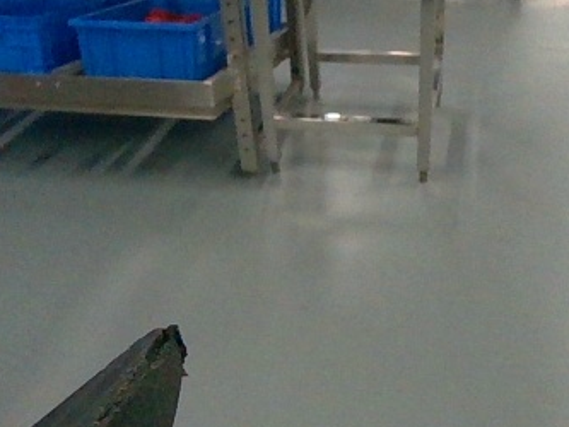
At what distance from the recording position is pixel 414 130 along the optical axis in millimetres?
1959

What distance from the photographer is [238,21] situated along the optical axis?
1876 mm

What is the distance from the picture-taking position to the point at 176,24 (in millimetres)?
1837

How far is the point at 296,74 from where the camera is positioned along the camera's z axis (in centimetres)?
257.8

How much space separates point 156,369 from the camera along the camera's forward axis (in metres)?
0.092

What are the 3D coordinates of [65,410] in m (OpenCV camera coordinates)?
(-0.025, 0.023, 0.085)

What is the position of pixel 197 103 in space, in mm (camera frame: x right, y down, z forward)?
(-230, -298, 1896)

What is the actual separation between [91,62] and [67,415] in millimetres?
1986

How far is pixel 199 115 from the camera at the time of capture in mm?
1914

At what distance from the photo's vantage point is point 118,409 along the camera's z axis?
3.28 inches

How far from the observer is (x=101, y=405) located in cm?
8.4

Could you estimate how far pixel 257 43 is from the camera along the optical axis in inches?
76.17

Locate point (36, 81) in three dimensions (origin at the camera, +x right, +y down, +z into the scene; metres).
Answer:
(-0.671, -0.366, 1.995)
